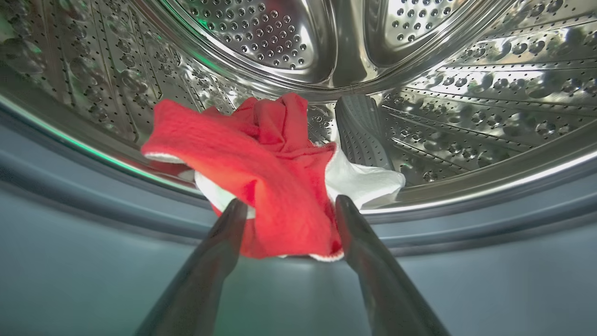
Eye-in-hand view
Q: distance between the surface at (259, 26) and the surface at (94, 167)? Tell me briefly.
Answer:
About 30.0cm, straight-line.
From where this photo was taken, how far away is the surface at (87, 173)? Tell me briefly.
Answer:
That's 12.0cm.
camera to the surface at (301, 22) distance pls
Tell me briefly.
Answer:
Around 31.8cm.
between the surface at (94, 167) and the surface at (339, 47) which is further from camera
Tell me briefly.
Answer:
The surface at (339, 47), I'd say.
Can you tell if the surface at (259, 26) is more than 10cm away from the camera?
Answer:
Yes
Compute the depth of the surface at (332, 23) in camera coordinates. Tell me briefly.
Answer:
About 31.6cm.
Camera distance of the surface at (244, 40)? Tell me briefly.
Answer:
I'd estimate 33.5cm.
